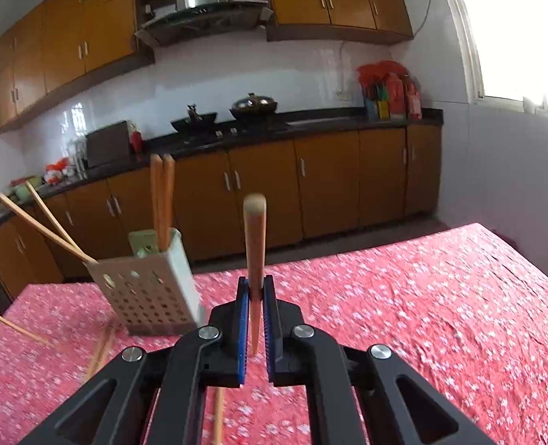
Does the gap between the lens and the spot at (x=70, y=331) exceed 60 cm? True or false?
False

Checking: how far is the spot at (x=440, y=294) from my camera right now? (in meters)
Roughly 0.320 m

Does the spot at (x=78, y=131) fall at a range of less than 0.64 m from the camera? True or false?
False

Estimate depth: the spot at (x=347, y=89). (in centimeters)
Roughly 176.8 cm

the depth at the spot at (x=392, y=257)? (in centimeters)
Roughly 43.0 cm

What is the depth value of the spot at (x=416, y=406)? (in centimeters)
Roughly 4.5 cm

